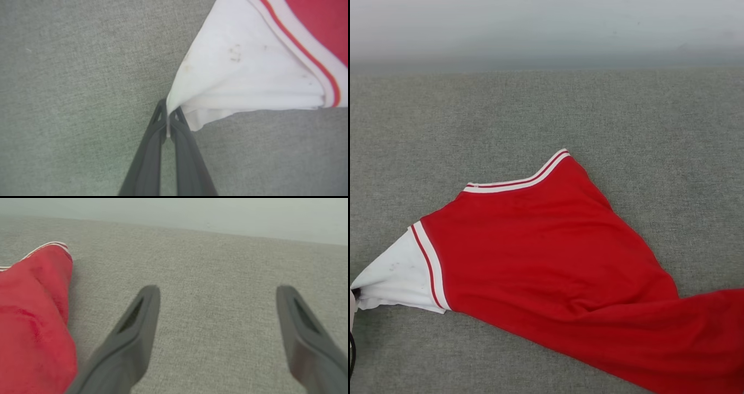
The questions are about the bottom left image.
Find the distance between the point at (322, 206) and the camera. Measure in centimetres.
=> 50.2 centimetres
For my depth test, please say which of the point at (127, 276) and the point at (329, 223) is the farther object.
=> the point at (329, 223)
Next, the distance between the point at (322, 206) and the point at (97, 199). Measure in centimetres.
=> 45.5 centimetres
